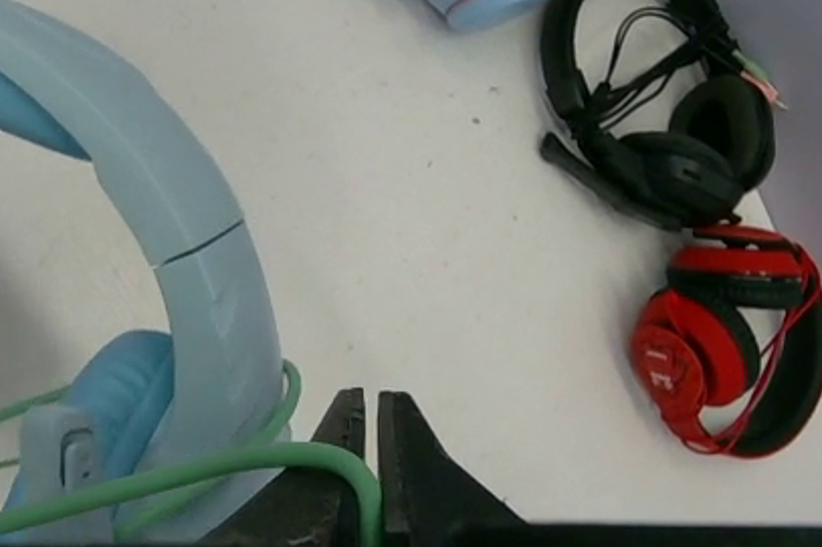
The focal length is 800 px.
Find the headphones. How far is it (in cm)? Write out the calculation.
Location: (693, 348)
Opposite edges: (683, 439), (794, 245)
Span in the image = √((794 - 683)² + (439 - 245)²) = 224 px
Actual span ≈ 15.6 cm
Depth = focal length × actual span / span in the image = 800 × 15.6 / 224 = 55.7 cm
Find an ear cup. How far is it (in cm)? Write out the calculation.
Location: (724, 116)
Opposite edges: (692, 93), (774, 156)
Span in the image = √((774 - 692)² + (156 - 93)²) = 103 px
Actual span ≈ 7.3 cm
Depth = focal length × actual span / span in the image = 800 × 7.3 / 103 = 56.7 cm
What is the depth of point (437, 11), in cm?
51.6
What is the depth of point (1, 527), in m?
0.142
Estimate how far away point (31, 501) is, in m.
0.149
